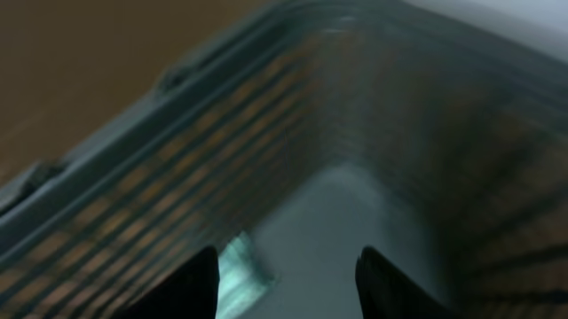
Which way to the grey basket at (364, 83) from the tool tip, left or right? Answer in a sentence.
It's right for the grey basket at (364, 83).
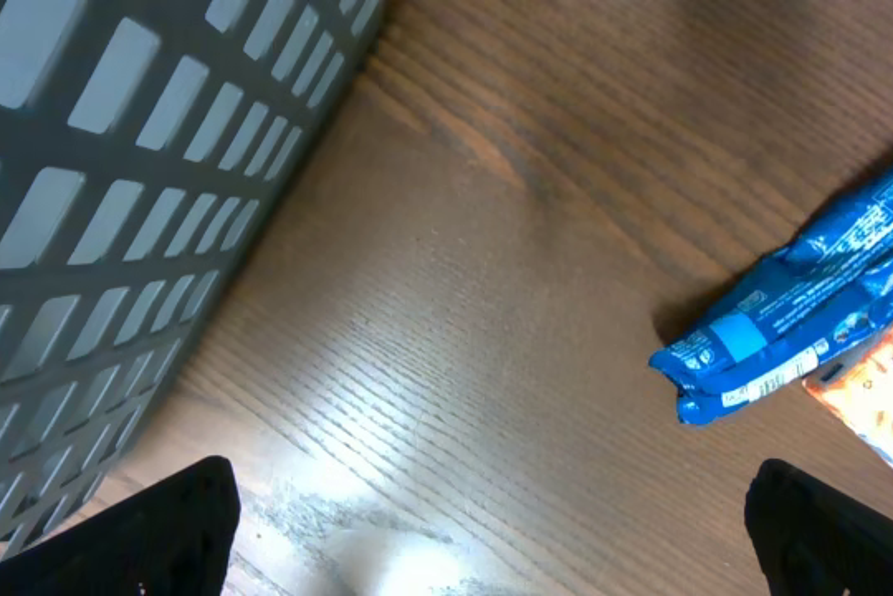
Which way to the grey basket at (144, 105) from the tool tip, left or right? Answer in a sentence.
It's left for the grey basket at (144, 105).
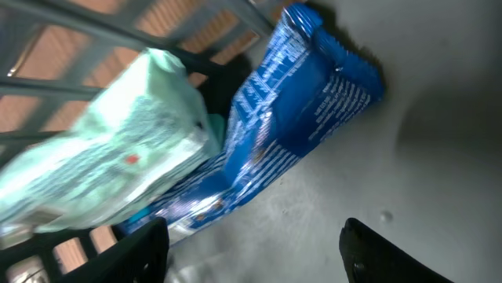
Which way to the blue packet at (312, 86) from the tool tip, left or right? Answer in a sentence.
It's right for the blue packet at (312, 86).
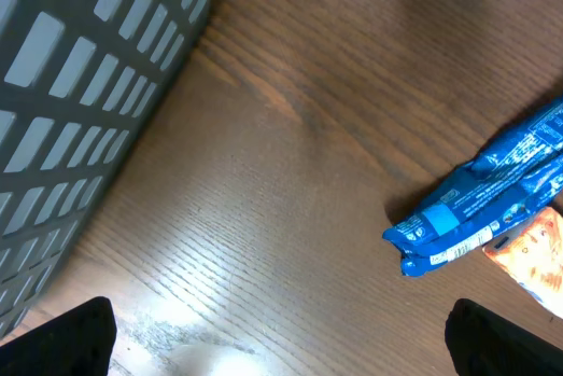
Which way to the grey basket at (54, 71) from the tool tip, left or right? Answer in a sentence.
It's left for the grey basket at (54, 71).
